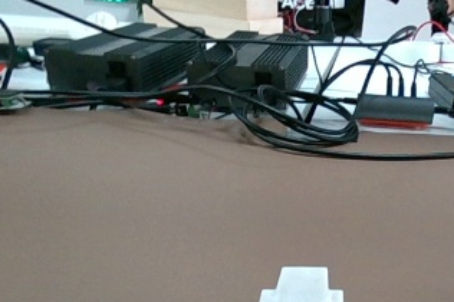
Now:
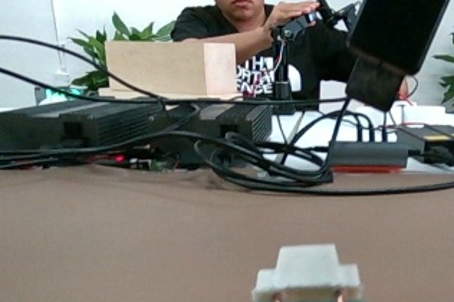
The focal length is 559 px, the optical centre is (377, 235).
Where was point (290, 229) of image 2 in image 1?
[310, 197]
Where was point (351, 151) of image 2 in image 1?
[379, 105]
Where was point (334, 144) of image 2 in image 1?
[362, 97]
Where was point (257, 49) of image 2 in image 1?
out of view
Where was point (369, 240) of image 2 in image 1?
[379, 218]
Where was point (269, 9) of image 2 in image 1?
out of view
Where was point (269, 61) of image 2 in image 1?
out of view
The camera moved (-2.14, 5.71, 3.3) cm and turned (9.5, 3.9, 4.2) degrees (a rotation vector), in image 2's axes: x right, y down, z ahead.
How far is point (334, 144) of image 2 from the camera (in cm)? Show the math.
Same point in image 1: (362, 97)
Lens distortion: small
Without the rotation = (362, 97) rotated by (-9.5, -3.9, -4.2) degrees = (318, 195)
Shift in y = 195 - 144 = 51 px
Pixels from centre = 195 - 235 = -40 px
Depth = (focal length · move down - pixels from centre · move ahead) / shift = (559 · 5.71 - (-40) · 3.3) / 51 = (3191.89 - (-132)) / 51 = 3323.89 / 51 = 65.2 cm
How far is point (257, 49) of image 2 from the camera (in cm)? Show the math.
Same point in image 1: out of view, so can't triangulate
Depth ≈ 161.0 cm
